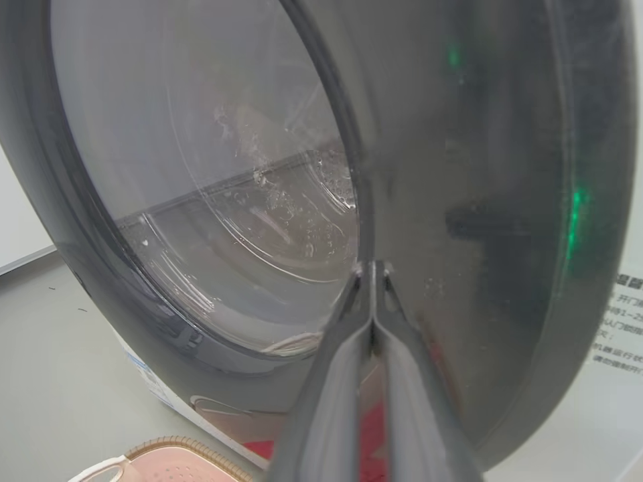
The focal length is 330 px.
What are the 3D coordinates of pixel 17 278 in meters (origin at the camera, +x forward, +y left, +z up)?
(1.011, 0.886, -0.110)

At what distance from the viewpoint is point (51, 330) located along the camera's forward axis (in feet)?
2.568

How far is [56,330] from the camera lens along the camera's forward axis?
78.2cm

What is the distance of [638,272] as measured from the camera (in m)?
0.111

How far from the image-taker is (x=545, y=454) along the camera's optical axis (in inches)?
6.43

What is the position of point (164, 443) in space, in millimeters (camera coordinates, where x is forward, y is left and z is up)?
(371, 180, -232)

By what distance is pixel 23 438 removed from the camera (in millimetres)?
534

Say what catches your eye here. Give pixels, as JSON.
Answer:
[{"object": "washing machine door", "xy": [500, 201]}]

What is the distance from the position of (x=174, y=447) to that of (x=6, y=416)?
0.432 m

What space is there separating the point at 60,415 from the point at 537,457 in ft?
2.378

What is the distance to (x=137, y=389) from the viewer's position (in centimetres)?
60.8

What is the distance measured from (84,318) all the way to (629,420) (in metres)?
0.991

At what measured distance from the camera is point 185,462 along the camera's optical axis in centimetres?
38.1

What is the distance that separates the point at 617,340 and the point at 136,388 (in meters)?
0.711

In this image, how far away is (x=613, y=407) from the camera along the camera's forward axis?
0.131 meters
